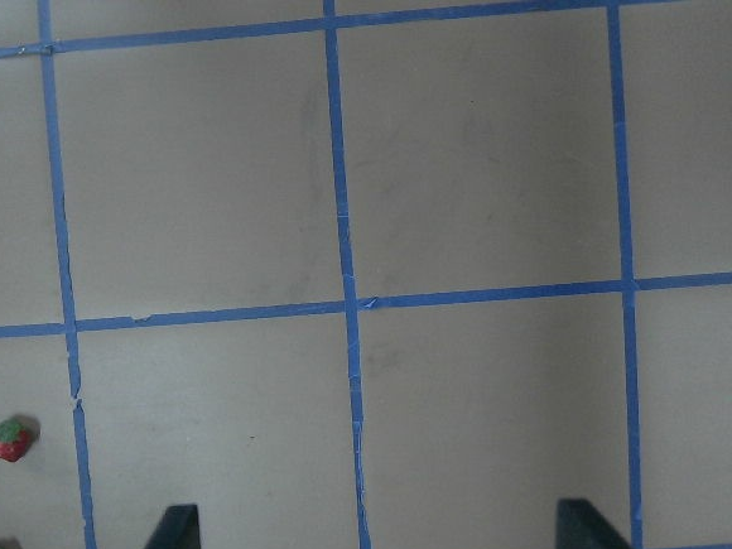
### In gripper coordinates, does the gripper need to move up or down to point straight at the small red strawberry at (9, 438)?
Down.

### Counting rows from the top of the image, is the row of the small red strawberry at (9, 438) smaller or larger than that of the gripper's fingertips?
Smaller.

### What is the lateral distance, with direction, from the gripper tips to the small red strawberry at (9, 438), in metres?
0.287m to the left.

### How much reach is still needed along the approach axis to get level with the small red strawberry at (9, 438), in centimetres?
32.4cm.

